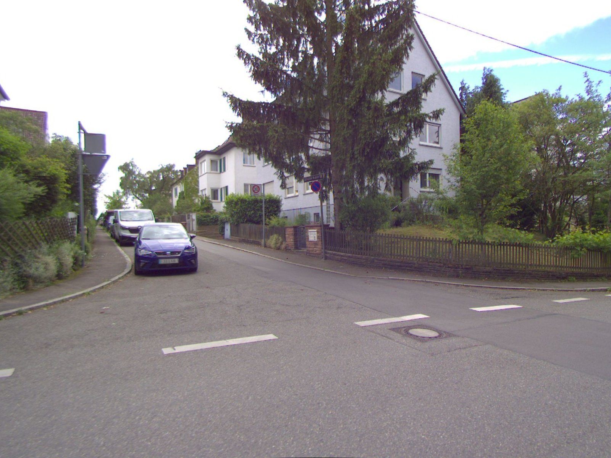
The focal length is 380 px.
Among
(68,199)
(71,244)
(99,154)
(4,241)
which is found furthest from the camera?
(68,199)

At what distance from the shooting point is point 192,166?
5517cm

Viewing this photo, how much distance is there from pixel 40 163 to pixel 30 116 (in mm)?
2935

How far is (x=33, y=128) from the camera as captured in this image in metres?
12.7

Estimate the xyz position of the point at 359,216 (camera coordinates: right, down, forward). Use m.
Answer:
(1.99, -0.45, 13.62)

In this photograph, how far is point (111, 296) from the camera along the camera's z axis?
7629 millimetres

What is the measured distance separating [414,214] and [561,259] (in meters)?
6.76

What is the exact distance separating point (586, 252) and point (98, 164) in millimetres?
16268

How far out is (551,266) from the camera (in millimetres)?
12312

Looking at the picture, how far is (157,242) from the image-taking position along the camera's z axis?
10.9 m

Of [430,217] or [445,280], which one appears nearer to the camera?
[445,280]

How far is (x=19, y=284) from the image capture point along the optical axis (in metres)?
8.16

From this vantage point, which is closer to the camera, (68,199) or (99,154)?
(99,154)

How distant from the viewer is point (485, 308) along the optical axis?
7.24 metres

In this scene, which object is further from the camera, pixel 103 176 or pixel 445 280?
pixel 103 176

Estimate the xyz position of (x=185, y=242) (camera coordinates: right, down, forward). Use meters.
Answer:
(-3.53, 0.37, 11.25)

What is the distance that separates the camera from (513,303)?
801cm

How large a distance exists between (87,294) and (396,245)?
10.2 meters

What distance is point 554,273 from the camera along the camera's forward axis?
1228cm

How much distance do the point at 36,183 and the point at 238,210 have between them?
490 inches

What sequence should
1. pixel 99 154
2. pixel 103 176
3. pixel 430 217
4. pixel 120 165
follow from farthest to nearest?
pixel 120 165 → pixel 430 217 → pixel 103 176 → pixel 99 154

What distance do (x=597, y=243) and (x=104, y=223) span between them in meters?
39.3

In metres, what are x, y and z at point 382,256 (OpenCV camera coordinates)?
(2.70, 0.91, 12.96)
